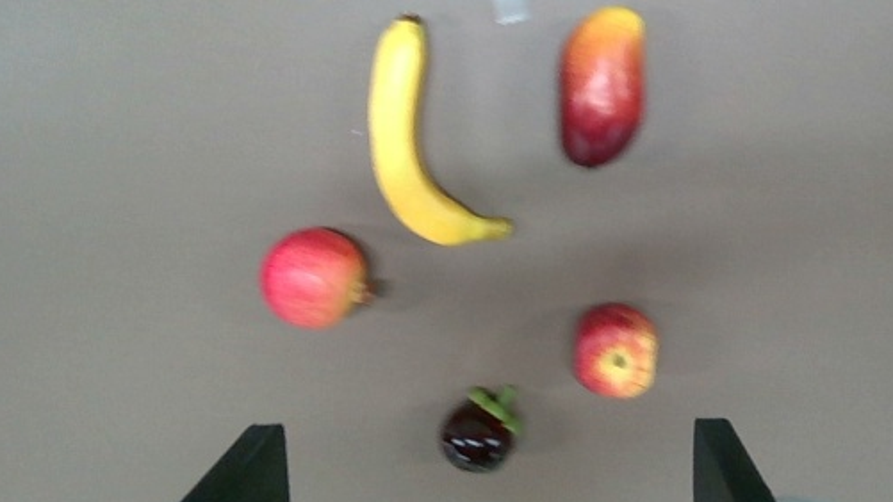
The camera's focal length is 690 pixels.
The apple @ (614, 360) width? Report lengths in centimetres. about 6.2 centimetres
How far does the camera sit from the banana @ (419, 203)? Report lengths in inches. about 21.4 inches
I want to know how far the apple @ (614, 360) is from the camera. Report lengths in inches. about 20.9 inches
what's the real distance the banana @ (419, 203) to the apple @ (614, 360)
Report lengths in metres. about 0.193 metres
